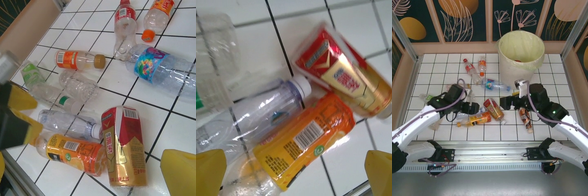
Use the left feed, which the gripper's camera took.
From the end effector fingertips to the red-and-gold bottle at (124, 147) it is 20 cm.
